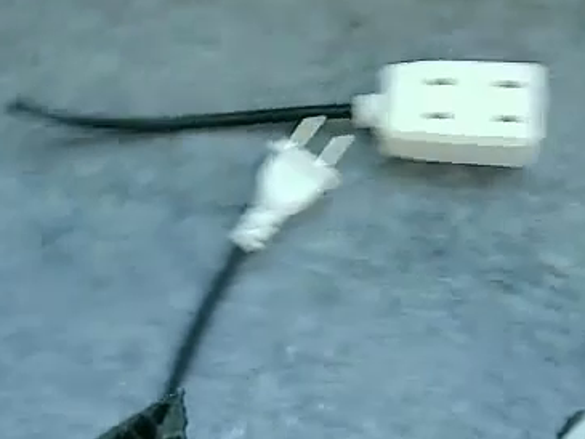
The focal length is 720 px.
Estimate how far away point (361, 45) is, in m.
0.27
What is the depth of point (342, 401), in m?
0.25
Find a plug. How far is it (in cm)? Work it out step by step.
Position in the image: (468, 112)
Endpoints: (447, 160), (451, 61)
Size in the image = sqrt((451 - 447)^2 + (160 - 61)^2) = 99 px
True size: about 3.3 cm
Depth = focal length * true size / size in the image = 720 * 3.3 / 99 = 24.0 cm
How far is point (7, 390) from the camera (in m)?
0.27
